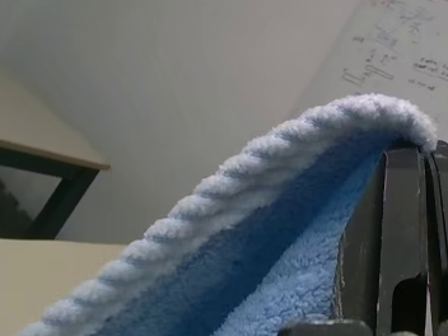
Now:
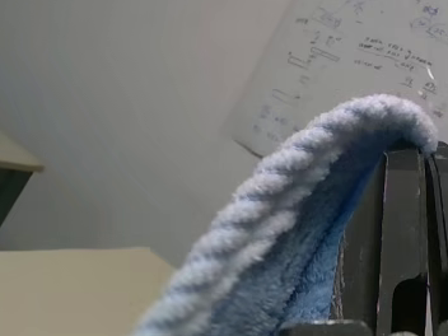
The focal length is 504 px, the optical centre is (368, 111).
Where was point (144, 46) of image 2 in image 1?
[207, 57]
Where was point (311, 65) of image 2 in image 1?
[365, 83]
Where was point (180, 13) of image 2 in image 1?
[242, 27]
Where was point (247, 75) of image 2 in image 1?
[302, 89]
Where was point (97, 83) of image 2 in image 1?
[161, 90]
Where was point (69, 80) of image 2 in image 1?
[136, 86]
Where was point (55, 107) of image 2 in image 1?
[121, 110]
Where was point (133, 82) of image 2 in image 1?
[194, 90]
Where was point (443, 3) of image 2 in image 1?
out of view
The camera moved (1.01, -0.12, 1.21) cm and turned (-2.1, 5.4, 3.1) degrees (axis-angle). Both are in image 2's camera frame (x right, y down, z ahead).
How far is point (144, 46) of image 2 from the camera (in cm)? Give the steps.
Same point in image 1: (207, 57)
Lens distortion: small
Corrected for the turn = (207, 57) rotated by (2.1, -5.4, -3.1) degrees = (149, 46)
Parallax in x = 149 − 144 = 5 px, too small to triangulate
Depth by eye ≈ 143.8 cm
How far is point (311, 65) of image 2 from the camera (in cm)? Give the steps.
Same point in image 1: (365, 83)
Lens distortion: small
Corrected for the turn = (365, 83) rotated by (2.1, -5.4, -3.1) degrees = (315, 66)
Parallax in x = 315 − 311 = 4 px, too small to triangulate
Depth by eye ≈ 129.9 cm
